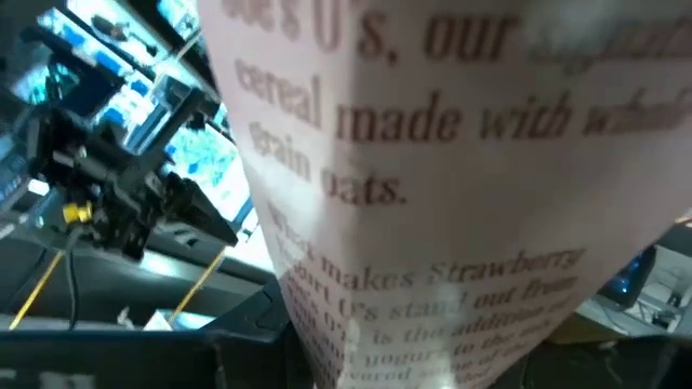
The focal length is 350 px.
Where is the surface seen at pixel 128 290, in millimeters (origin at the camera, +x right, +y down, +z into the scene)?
(-2358, 985, 3704)

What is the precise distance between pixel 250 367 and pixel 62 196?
0.452 meters

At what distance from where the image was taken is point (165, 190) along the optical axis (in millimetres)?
368

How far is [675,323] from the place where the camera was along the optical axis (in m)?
2.407

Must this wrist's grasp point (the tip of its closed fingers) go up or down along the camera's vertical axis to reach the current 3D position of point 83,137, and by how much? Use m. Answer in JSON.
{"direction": "up", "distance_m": 0.091}

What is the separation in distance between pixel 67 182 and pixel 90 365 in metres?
0.455

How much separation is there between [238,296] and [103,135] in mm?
4098

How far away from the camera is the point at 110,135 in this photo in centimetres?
41.1

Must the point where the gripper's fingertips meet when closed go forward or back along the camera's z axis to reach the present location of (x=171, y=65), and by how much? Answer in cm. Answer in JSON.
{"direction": "forward", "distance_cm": 88.4}

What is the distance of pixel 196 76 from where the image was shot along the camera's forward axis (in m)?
1.038

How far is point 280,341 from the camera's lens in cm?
5.7

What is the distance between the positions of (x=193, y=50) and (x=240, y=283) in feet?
11.814

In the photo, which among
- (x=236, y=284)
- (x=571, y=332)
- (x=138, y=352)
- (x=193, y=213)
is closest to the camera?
(x=138, y=352)

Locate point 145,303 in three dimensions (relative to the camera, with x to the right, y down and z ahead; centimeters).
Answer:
(-229.5, 118.6, 391.4)

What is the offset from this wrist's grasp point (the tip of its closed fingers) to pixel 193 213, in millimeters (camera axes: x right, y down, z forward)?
(-183, -2, 278)

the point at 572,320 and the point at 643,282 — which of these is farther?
the point at 643,282

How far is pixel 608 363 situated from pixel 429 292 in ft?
0.077

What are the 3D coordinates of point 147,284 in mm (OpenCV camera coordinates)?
(-2225, 959, 3837)

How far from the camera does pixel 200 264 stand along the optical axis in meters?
4.150

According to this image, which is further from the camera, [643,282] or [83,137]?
[643,282]

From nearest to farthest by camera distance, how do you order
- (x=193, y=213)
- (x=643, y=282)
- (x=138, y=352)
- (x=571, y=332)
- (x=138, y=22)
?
(x=138, y=352)
(x=571, y=332)
(x=193, y=213)
(x=138, y=22)
(x=643, y=282)

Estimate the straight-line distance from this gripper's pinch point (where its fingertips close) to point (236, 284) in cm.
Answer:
438.8

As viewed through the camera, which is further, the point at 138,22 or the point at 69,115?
the point at 138,22

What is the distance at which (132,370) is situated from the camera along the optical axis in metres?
0.036

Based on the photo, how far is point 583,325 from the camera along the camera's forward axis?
59 mm

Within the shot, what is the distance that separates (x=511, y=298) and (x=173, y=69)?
1.190 m

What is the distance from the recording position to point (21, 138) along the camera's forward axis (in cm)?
38.2
